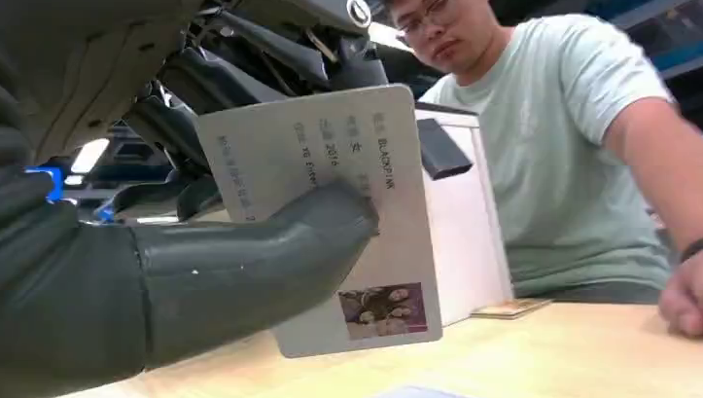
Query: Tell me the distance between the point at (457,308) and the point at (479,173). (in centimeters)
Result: Approximately 18 cm.
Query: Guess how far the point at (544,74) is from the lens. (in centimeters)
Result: Approximately 66 cm.
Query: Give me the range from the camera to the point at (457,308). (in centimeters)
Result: Approximately 48 cm.
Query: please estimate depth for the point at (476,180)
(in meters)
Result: Approximately 0.54 m.
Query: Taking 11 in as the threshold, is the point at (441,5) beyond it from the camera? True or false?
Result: True.
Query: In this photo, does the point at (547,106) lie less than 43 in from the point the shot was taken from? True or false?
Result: True.
